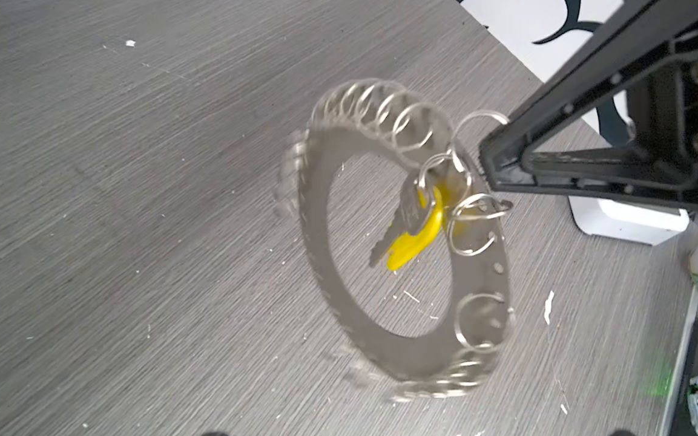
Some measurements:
1. What is the Euclidean distance between point <203, 126> and point <16, 16> (centimetres)? Leave out the unit.
16.8
2. which one closer to camera, point <636, 188> or point <524, 271>?
point <636, 188>
3. Where along the depth axis is point <123, 400>, counting from the camera (centimetres)? Leave out the unit.
28.2
4. Point <123, 400> to point <524, 271>, how far (centimetres)? Leave out the unit.
34.7
